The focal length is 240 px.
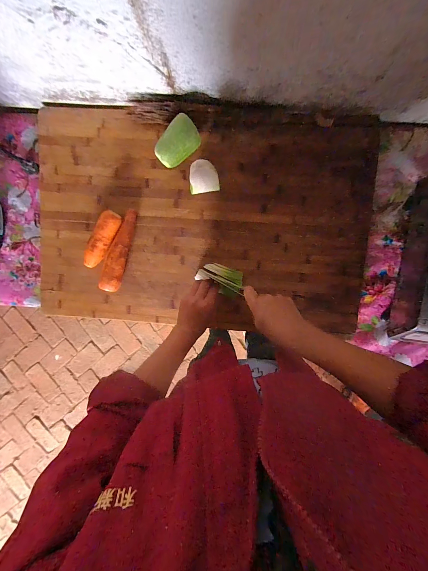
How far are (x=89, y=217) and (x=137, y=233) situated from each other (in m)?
0.130

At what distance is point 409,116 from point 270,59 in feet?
1.158

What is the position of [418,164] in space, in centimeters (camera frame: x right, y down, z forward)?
(48.2, -28.6, 56.2)

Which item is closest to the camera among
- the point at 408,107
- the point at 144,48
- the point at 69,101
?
the point at 144,48

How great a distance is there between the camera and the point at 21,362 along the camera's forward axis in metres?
1.491

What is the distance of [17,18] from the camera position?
0.369 m

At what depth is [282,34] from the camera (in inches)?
14.93

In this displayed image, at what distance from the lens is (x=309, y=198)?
0.550 meters

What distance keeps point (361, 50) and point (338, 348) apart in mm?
485

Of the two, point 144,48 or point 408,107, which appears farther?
point 408,107

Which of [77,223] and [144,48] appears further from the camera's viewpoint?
[77,223]

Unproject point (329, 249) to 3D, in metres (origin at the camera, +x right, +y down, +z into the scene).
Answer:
(0.268, -0.084, 0.552)

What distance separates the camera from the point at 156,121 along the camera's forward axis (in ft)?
1.737

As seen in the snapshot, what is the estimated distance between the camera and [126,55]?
42.0cm

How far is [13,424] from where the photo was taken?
5.121 ft

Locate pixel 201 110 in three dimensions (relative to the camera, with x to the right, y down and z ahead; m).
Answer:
(-0.027, -0.381, 0.519)

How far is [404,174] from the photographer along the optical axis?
0.558m

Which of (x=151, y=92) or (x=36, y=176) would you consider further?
(x=36, y=176)

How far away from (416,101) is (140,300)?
733 mm

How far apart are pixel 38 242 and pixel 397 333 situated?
2.962 feet

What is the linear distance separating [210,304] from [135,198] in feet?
1.039

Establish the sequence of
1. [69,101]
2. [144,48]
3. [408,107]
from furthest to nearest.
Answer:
[69,101] > [408,107] > [144,48]

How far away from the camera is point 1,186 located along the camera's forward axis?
615mm
